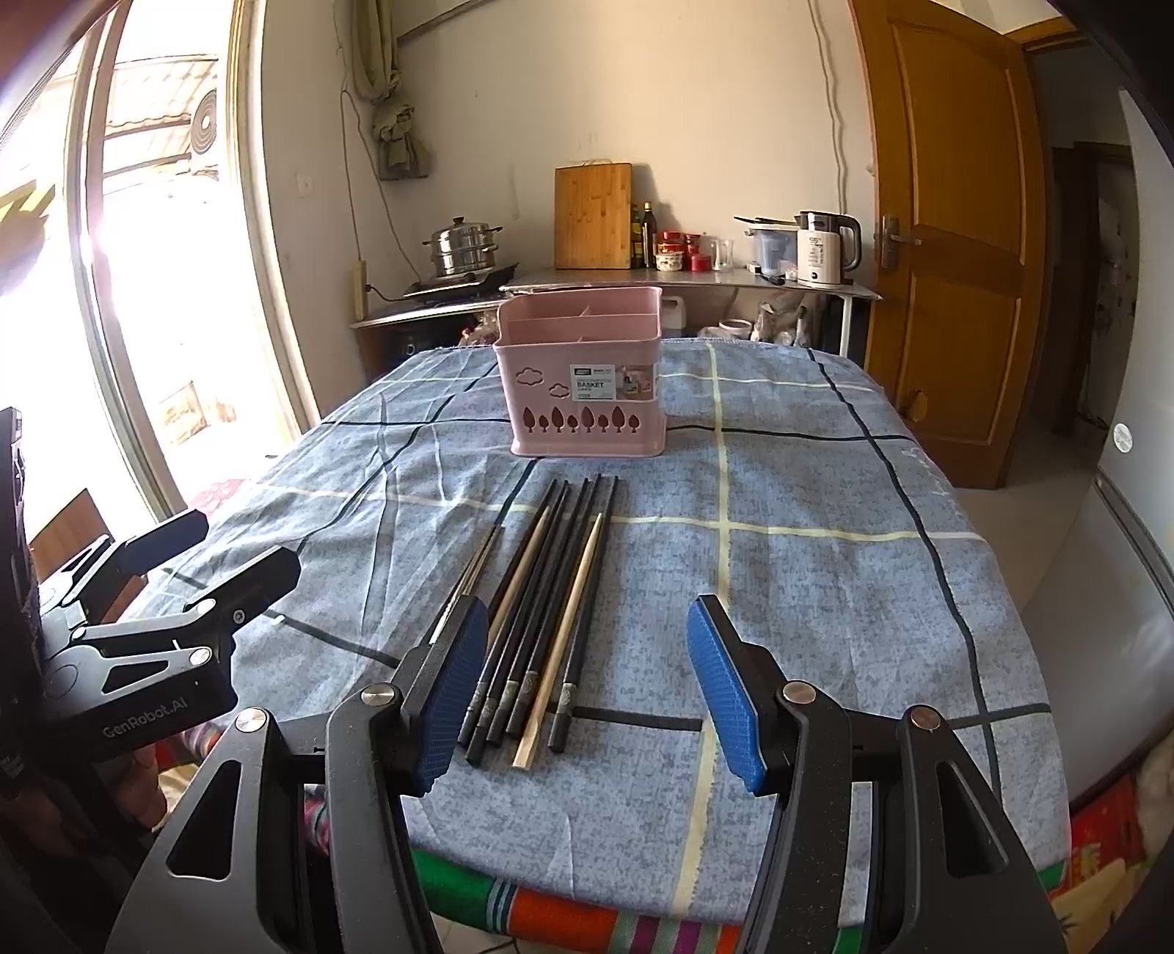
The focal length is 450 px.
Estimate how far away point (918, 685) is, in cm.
18.0
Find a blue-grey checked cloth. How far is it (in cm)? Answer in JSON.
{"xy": [789, 498], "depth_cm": 33.0}
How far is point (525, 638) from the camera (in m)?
0.251
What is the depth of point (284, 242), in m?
1.116
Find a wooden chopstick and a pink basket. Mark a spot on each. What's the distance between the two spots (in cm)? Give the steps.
Wooden chopstick: at (523, 756), depth ≈ 18.8 cm
Pink basket: at (577, 356), depth ≈ 37.2 cm
Gap in the image plane ≈ 24.2 cm
Depth gap = 37.2 - 18.8 = 18.4 cm
Total distance = √(gap in the image plane² + depth gap²) = √(24.2² + 18.4²) = 30.4 cm
